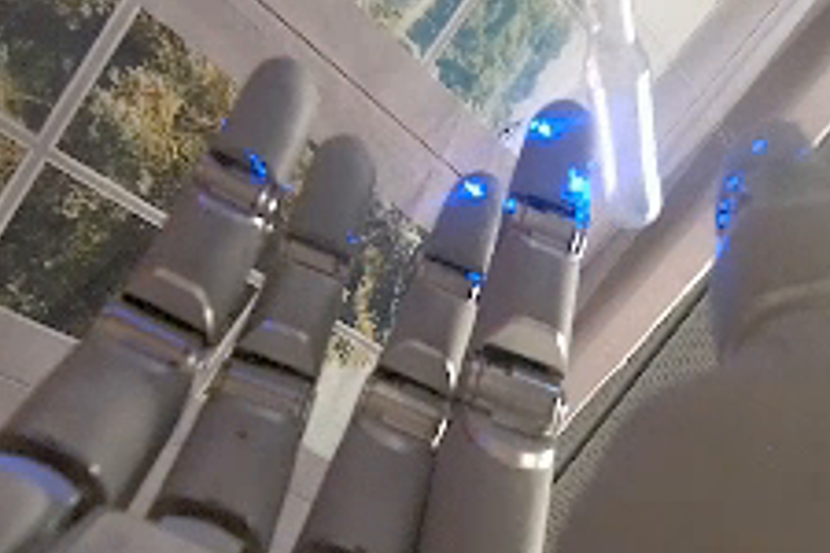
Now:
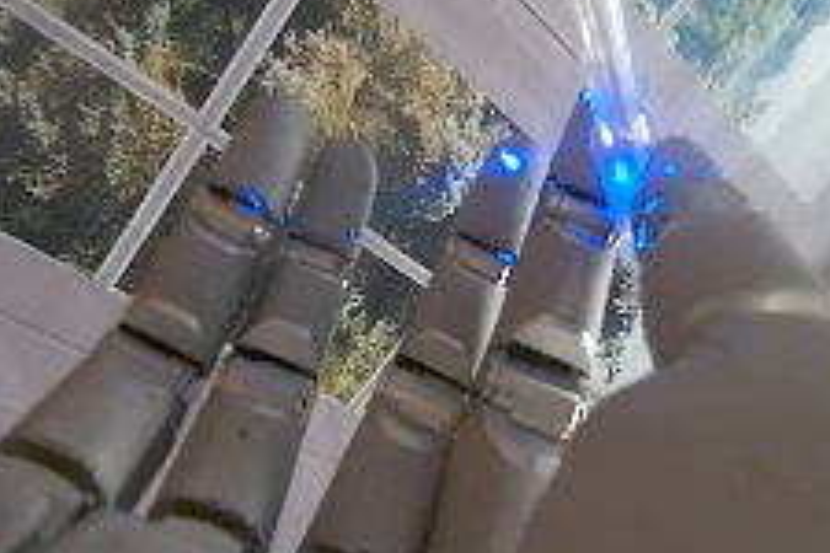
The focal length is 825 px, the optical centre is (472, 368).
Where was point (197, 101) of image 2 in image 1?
[35, 126]
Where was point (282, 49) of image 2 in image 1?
[107, 82]
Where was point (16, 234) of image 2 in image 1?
out of view
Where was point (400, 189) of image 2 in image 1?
hidden
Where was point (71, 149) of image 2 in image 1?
out of view
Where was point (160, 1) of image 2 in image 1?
out of view
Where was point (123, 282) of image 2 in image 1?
out of view
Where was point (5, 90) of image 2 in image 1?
out of view
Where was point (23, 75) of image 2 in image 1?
out of view
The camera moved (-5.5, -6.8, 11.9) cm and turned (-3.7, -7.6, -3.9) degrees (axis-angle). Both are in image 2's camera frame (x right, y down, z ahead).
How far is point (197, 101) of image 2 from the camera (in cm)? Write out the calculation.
In image 1: (35, 126)
Lens distortion: small, but non-square pixels can throw off triangulation
Estimated depth ≈ 47.1 cm
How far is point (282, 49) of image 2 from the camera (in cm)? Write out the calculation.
In image 1: (107, 82)
Lens distortion: small, but non-square pixels can throw off triangulation
Estimated depth ≈ 47.0 cm
